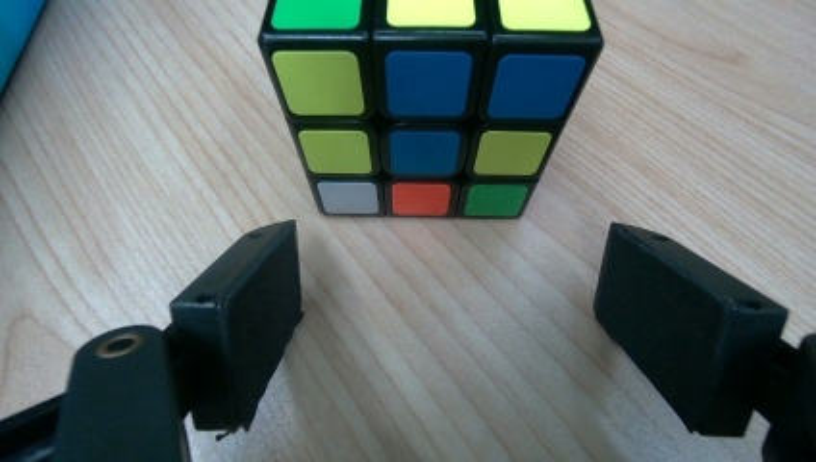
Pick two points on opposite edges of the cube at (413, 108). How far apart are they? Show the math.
Real size ≈ 5.3 cm
Endpoints: (283, 108), (572, 108)
Size in pixels = 572 - 283 = 289 px
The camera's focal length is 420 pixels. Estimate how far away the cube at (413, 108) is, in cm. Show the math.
Distance = focal length * real size / size in pixels = 420 * 5.3 / 289 = 7.7 cm
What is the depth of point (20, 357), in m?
0.097
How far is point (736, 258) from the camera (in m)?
0.109
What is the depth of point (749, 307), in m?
0.061
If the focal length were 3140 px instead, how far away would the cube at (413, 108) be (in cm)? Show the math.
Distance = focal length * real size / size in pixels = 3140 * 5.3 / 289 = 57.6 cm
